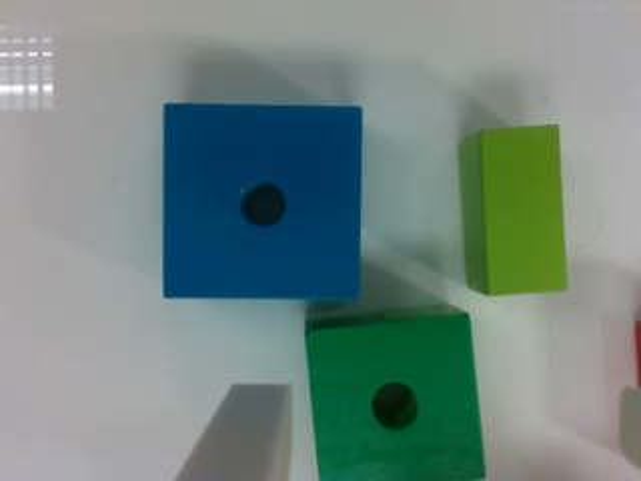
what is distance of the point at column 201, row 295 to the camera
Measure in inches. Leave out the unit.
8.6
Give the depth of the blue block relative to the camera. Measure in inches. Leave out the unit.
9.2
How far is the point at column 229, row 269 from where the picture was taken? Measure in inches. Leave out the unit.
8.6
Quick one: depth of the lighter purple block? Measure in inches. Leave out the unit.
lighter purple block not found
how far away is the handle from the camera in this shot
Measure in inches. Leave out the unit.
no handle in view
